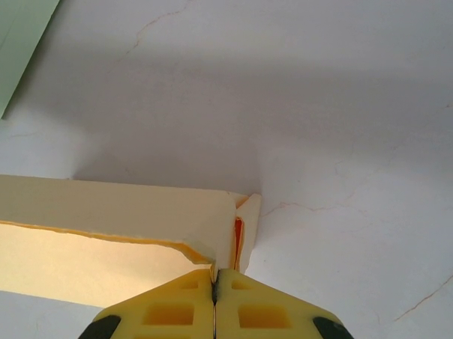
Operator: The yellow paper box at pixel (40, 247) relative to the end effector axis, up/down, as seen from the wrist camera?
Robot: up by 0.2 cm
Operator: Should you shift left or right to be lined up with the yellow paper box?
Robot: left
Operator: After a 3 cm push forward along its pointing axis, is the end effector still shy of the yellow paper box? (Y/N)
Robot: N
